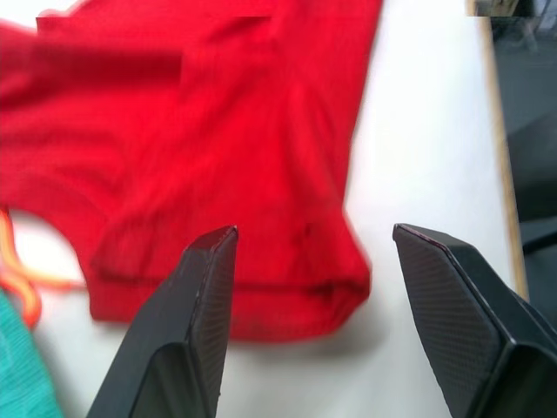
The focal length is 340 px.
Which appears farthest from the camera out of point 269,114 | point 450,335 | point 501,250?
point 269,114

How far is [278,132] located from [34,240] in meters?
0.123

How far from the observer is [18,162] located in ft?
0.537

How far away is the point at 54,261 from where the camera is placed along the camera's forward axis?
145 mm

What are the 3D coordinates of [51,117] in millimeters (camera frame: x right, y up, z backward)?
(-119, 48, -178)

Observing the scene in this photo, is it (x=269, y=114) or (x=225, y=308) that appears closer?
(x=225, y=308)

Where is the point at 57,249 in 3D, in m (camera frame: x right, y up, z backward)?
(-0.097, -0.018, -0.149)

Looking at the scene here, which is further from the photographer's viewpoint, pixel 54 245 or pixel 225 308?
pixel 54 245

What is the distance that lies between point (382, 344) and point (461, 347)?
44 millimetres

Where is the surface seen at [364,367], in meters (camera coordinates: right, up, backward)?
(0.026, -0.049, -0.104)

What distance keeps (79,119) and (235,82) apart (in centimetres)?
8.3

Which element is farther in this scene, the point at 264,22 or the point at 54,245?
the point at 264,22

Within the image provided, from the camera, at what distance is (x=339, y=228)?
0.392 feet

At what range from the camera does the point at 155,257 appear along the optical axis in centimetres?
13.6

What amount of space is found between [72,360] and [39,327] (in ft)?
0.072

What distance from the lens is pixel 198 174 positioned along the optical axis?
6.09 inches

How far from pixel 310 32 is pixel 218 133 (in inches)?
3.77

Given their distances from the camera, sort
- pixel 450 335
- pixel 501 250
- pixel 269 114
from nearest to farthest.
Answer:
pixel 450 335
pixel 501 250
pixel 269 114

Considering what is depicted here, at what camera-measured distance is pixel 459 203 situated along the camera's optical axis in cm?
13.7

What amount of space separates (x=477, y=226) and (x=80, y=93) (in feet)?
0.667

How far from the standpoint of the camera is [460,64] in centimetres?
19.2

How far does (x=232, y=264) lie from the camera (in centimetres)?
8.9

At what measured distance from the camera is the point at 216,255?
74mm
